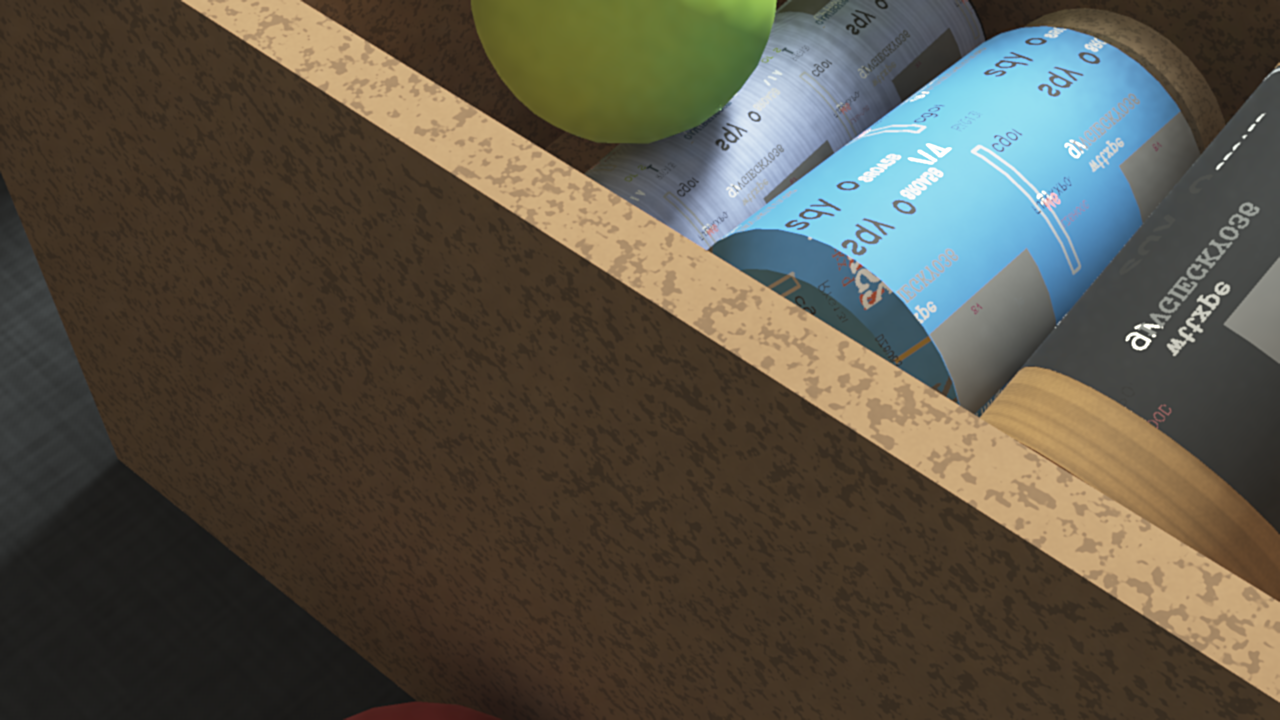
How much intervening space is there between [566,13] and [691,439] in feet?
0.503

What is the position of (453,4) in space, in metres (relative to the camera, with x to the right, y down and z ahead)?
(-0.052, -0.098, 0.519)

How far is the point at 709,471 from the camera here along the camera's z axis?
0.292 meters

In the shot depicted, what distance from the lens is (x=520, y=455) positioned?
33.7cm

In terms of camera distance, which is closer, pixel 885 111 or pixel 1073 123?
pixel 1073 123

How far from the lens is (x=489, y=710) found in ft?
1.451

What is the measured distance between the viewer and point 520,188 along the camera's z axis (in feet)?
0.937

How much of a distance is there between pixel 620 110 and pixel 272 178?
0.112m

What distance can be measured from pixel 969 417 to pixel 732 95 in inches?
7.75

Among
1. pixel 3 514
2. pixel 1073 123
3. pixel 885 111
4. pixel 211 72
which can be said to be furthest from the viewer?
pixel 3 514

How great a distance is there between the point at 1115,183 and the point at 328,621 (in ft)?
0.746

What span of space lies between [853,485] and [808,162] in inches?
8.20

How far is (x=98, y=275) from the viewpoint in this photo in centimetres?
43.6

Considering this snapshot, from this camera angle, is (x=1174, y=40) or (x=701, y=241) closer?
(x=701, y=241)

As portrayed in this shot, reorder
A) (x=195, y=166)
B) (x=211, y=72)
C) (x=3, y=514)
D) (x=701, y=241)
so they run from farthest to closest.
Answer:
(x=3, y=514) > (x=701, y=241) > (x=195, y=166) > (x=211, y=72)

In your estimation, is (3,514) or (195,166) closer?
(195,166)

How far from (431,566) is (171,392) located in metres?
0.091

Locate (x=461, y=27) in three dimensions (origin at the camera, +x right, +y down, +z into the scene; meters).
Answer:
(-0.050, -0.094, 0.527)

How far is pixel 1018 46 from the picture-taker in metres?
0.429

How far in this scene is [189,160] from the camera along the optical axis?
1.166 ft

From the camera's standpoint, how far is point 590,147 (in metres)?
0.596

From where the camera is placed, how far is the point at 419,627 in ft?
1.439

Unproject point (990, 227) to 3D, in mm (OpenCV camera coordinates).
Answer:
(71, -27, 381)
